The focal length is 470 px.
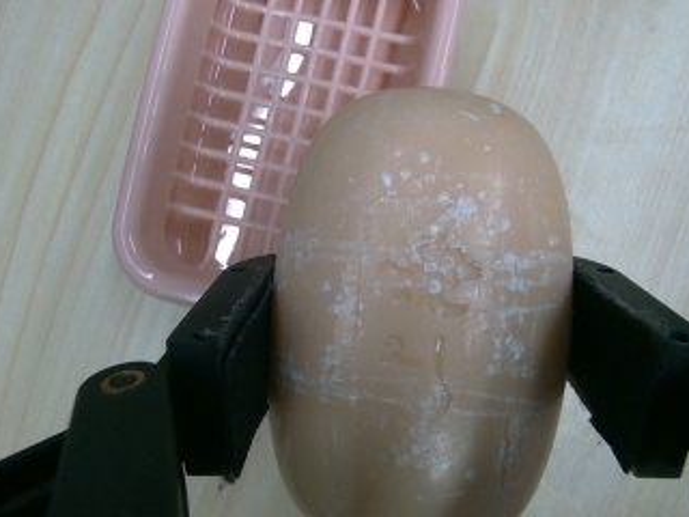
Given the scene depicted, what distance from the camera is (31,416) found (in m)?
0.178

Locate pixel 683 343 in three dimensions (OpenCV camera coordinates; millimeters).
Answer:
(47, 12, 62)

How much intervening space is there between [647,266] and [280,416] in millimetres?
137

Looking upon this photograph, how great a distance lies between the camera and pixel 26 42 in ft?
0.579

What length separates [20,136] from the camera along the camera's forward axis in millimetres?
177

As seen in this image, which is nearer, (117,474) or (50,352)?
(117,474)

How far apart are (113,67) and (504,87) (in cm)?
14.0

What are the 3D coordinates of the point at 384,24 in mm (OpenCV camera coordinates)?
(13, -77, 153)

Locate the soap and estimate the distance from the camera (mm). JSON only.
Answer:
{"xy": [425, 311], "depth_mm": 72}

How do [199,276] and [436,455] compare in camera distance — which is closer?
[436,455]

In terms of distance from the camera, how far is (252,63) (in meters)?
0.156

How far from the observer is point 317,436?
3.02 inches

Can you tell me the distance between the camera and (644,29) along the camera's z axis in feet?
0.502

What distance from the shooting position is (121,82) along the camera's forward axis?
0.173 m

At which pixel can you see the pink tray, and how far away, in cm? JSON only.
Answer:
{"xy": [149, 231], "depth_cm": 14.4}

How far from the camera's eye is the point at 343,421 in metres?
0.075

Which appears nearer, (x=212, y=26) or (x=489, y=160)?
(x=489, y=160)

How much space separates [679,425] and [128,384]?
8.0cm
